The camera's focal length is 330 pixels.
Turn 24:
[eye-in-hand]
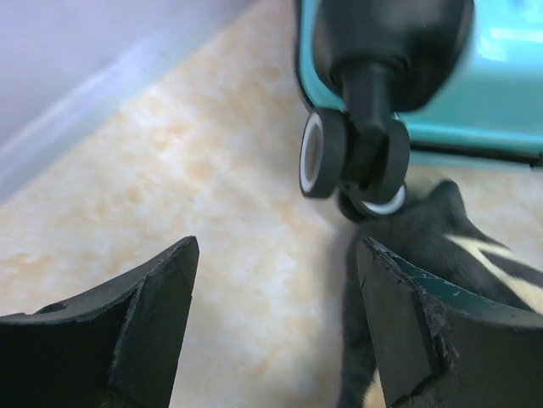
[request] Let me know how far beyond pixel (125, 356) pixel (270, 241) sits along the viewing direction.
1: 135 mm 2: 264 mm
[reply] 2
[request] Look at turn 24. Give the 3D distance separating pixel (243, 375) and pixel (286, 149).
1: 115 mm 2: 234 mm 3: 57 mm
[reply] 2
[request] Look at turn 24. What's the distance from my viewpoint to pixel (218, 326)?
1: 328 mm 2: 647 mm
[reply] 1
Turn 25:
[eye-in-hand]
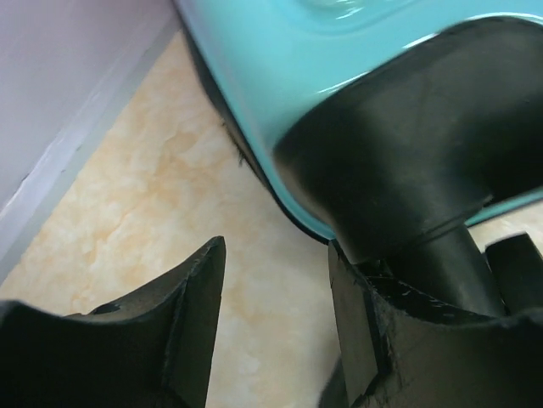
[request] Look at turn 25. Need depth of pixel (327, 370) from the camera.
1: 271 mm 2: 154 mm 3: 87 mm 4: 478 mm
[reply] 1
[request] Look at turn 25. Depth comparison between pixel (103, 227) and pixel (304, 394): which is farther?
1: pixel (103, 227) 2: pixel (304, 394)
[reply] 1
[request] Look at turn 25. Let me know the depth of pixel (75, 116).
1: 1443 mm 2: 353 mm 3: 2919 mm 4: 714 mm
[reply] 2
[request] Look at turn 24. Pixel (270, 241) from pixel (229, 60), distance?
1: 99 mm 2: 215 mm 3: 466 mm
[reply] 2
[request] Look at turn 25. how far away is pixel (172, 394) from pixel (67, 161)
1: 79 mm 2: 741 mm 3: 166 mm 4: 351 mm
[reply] 4
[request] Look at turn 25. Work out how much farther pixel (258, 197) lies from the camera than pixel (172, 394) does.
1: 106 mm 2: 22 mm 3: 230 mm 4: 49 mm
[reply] 3
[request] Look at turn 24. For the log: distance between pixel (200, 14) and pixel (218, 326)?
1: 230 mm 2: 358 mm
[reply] 2
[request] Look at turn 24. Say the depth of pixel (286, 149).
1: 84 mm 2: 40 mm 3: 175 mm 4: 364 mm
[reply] 4
